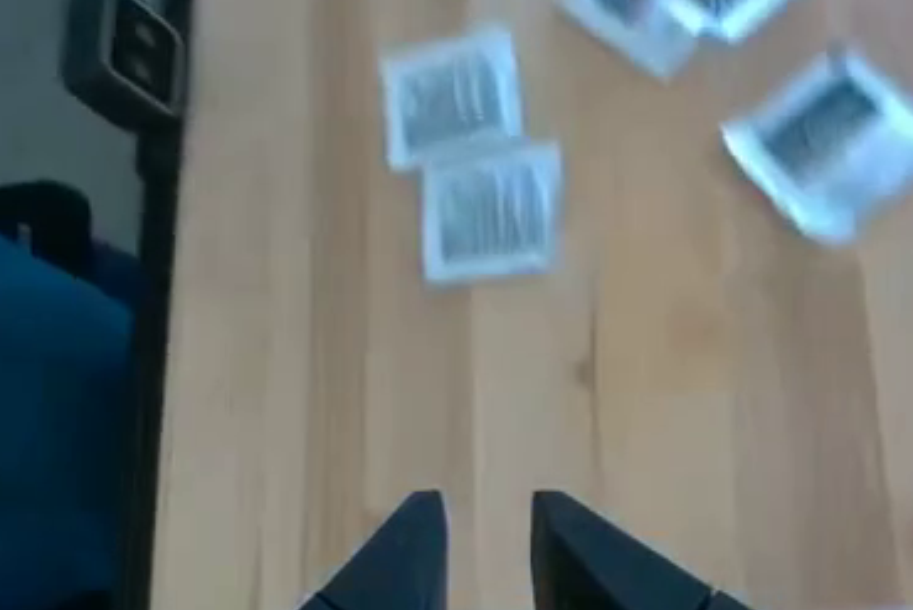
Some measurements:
Is the square white packet at 840,142 small enough across to fit a 0.09 m opening?
=> yes
